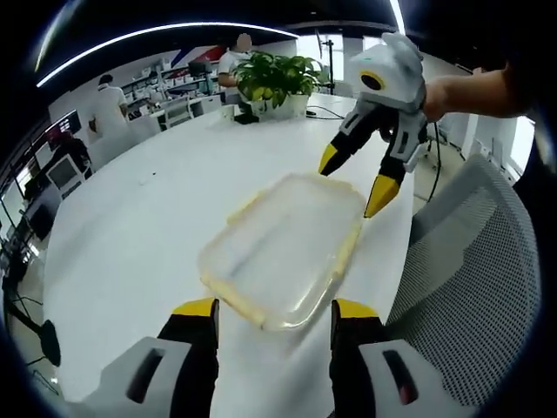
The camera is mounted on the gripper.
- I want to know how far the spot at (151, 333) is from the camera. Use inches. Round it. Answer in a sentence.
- The spot at (151, 333) is at a depth of 6 in.
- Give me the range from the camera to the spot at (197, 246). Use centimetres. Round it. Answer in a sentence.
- From the viewpoint of this photo, the spot at (197, 246) is 24 cm away.
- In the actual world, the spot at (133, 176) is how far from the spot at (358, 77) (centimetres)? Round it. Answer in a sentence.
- The Euclidean distance from the spot at (133, 176) to the spot at (358, 77) measures 62 cm.
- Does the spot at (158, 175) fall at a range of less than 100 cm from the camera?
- yes
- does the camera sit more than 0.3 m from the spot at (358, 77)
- no
